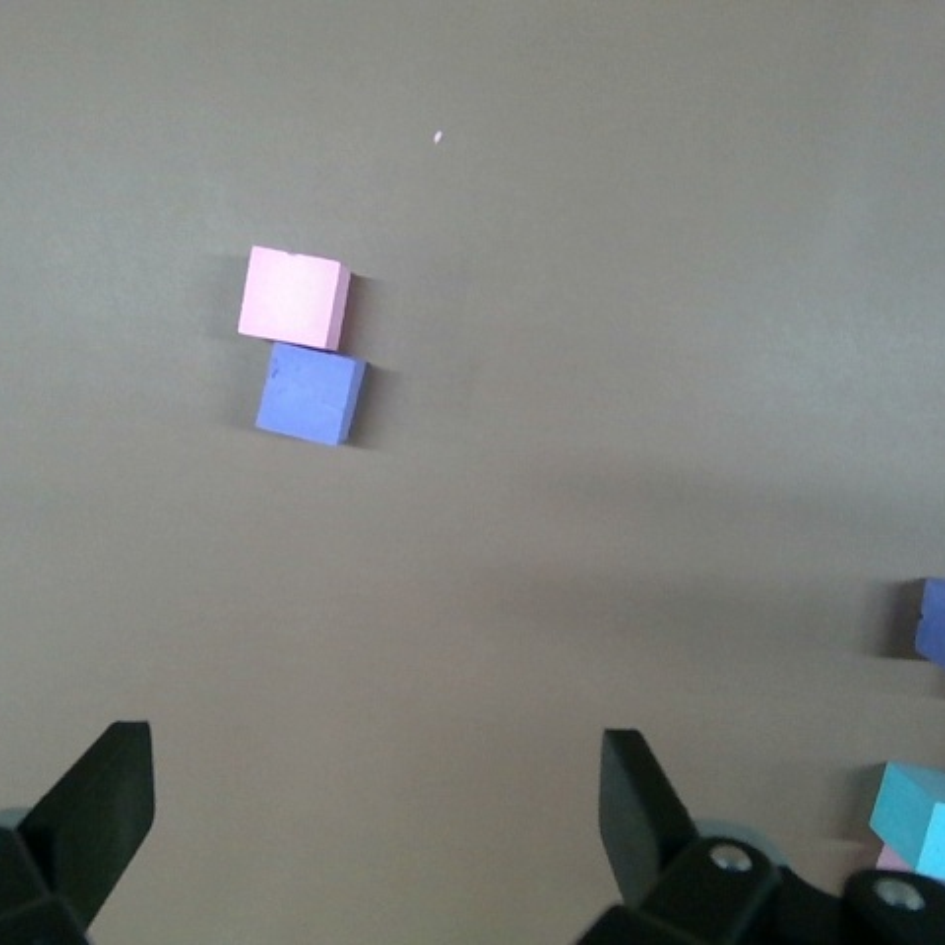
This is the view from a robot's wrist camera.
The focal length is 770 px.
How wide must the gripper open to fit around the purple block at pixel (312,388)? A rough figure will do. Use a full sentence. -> Width-wise, the purple block at pixel (312,388) comes in at 63 millimetres.
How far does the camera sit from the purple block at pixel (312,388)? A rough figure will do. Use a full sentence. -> The purple block at pixel (312,388) sits 531 millimetres from the camera.
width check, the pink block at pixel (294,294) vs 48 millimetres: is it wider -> yes
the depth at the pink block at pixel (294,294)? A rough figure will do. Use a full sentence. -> Looking through the camera, the pink block at pixel (294,294) is about 522 millimetres away.
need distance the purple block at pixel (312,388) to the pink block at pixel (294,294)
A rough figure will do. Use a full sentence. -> Measured in 3D, the distance from the purple block at pixel (312,388) to the pink block at pixel (294,294) is 65 millimetres.
